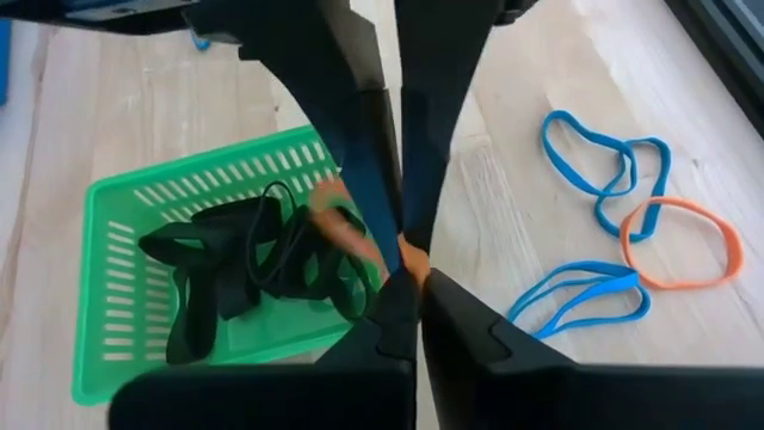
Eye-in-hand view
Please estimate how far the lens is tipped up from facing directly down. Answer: about 23°
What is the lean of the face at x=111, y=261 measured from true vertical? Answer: about 9°
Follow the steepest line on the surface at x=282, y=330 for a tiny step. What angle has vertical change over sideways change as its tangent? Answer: about 2°
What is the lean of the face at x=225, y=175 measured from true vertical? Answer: about 11°
